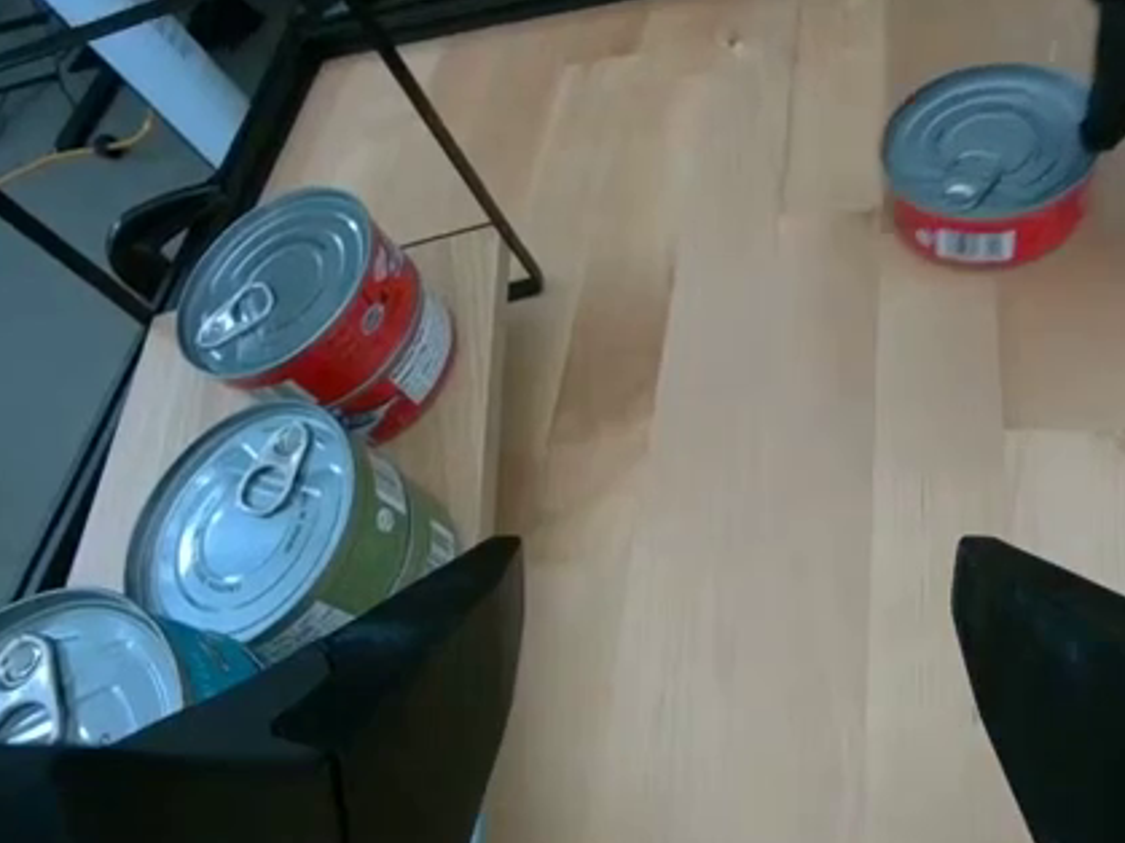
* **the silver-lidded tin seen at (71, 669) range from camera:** 183 millimetres
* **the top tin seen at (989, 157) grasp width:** 75 millimetres
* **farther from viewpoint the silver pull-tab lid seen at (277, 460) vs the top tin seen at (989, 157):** the top tin
